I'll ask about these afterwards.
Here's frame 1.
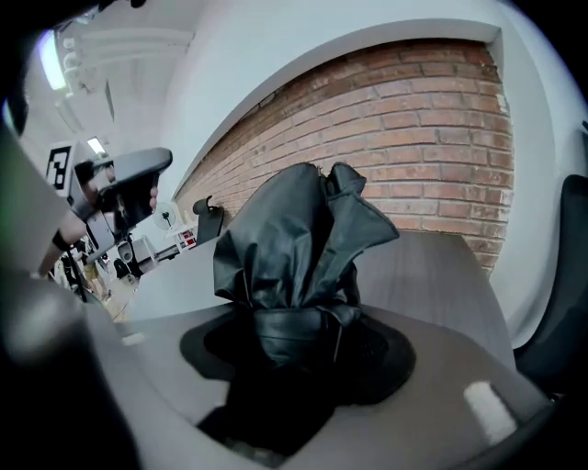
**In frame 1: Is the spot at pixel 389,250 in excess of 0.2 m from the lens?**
yes

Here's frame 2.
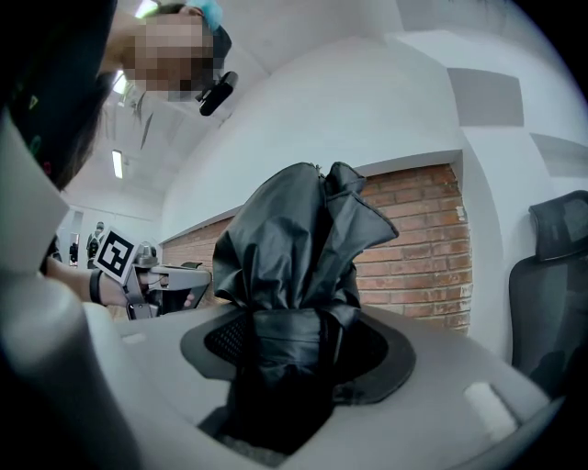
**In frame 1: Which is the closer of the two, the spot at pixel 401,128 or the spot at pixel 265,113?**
I'd say the spot at pixel 401,128.

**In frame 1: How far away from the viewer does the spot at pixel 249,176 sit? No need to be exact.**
Its depth is about 0.85 m.

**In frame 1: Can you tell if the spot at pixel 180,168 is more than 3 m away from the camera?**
no

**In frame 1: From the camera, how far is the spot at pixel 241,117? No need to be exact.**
Maybe 0.63 m.

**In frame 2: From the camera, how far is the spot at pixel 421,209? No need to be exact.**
It's 0.44 m away.

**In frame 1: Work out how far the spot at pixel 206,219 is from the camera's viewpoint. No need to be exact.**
Around 1.22 m.

